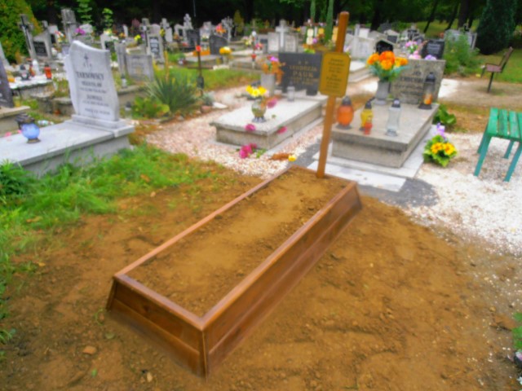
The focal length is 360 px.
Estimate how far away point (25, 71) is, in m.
7.040
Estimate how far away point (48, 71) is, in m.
7.061
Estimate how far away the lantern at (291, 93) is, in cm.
552.6
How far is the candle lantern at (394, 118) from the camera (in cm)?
381.2
